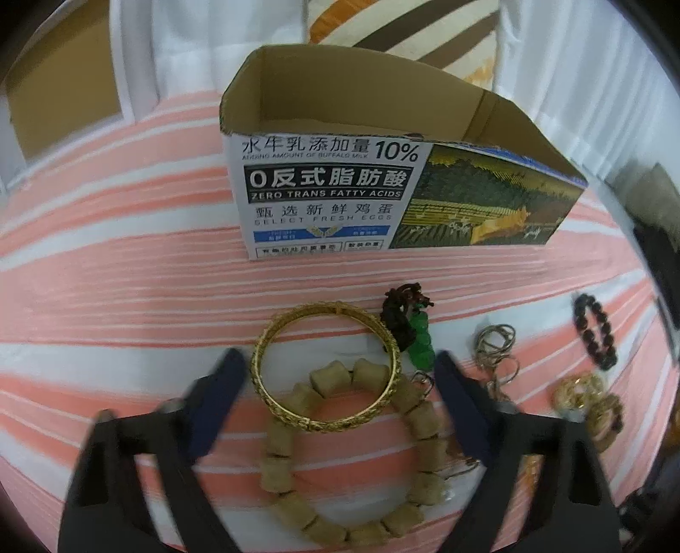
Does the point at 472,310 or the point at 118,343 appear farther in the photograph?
the point at 472,310

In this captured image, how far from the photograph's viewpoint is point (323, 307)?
13.5 cm

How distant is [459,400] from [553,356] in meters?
0.131

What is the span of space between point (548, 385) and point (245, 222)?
217 millimetres

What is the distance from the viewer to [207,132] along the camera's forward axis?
242 millimetres

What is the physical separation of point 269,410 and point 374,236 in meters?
0.111

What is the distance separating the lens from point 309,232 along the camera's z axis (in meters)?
0.141

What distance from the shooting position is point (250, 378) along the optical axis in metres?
0.113

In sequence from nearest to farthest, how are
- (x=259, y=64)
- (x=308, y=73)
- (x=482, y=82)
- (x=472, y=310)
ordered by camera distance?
(x=472, y=310) → (x=259, y=64) → (x=308, y=73) → (x=482, y=82)

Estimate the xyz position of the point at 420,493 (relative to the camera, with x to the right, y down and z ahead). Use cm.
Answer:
(3.6, 9.3, 8.3)

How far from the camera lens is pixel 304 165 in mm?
104

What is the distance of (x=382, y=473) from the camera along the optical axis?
0.096 m

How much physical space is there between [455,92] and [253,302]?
1.076 feet

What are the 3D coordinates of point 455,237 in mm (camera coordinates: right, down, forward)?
(82, -31, 169)

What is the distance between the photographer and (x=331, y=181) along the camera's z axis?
0.374 ft

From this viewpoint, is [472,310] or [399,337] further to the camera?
[472,310]

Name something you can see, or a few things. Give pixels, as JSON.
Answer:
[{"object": "gold metal bangle", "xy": [326, 367]}]

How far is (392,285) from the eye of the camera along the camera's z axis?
0.154 m
